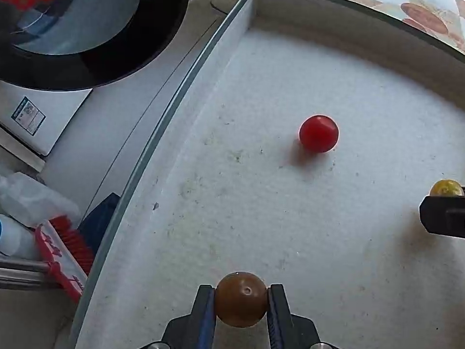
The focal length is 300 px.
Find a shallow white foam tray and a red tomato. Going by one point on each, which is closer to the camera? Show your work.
Shallow white foam tray: pixel (337, 47), depth ~ 18.0 cm
Red tomato: pixel (318, 133), depth ~ 14.1 cm
Depths: 14.1 < 18.0
Closer: red tomato
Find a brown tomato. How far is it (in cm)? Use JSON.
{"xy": [241, 299], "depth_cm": 11.1}
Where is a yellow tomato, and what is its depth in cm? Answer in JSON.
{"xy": [445, 187], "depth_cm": 12.9}
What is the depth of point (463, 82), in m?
0.164
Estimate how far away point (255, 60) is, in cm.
17.6
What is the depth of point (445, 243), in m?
0.143
